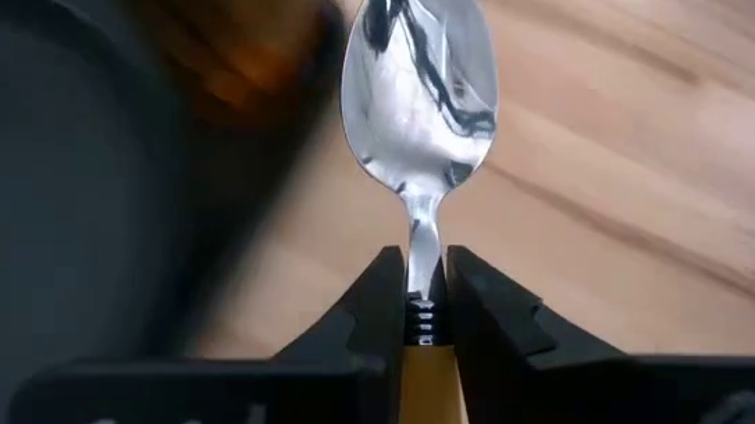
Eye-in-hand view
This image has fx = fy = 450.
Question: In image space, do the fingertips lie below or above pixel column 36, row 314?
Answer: above

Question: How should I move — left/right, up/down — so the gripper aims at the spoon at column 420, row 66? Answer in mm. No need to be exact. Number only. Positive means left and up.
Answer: 1, 44

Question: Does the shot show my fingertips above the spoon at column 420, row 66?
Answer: no

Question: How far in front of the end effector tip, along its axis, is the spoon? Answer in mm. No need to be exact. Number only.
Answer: 23

